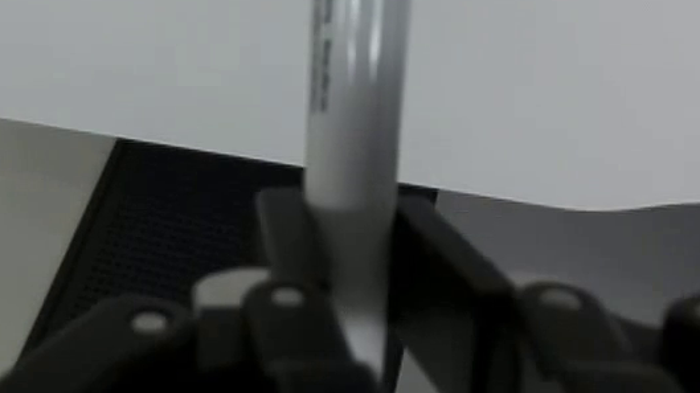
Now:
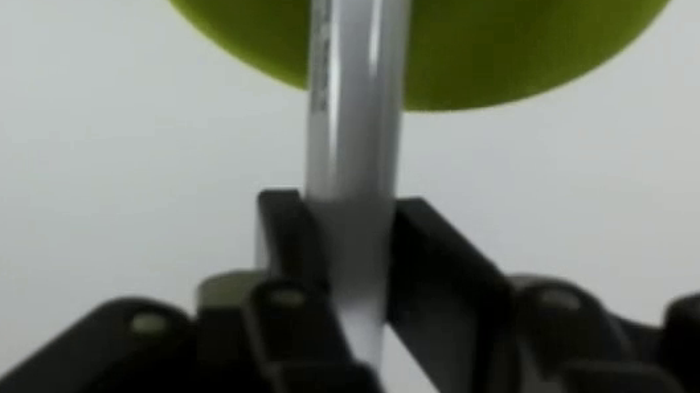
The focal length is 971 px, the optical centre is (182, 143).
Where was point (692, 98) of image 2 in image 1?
out of view
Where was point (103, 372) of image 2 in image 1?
on the gripper
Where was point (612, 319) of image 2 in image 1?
on the gripper
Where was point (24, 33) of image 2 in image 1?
out of view
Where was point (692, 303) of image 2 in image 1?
on the gripper
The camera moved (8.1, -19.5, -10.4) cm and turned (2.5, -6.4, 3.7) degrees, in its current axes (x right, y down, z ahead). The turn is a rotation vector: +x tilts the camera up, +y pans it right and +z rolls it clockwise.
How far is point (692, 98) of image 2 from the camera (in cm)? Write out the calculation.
Match in image 1: out of view, so can't triangulate
Depth by eye ≈ 28.3 cm
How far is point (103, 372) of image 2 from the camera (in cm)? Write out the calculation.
Match in image 1: it moves with the camera, so can't triangulate
Depth by eye ≈ 11.0 cm
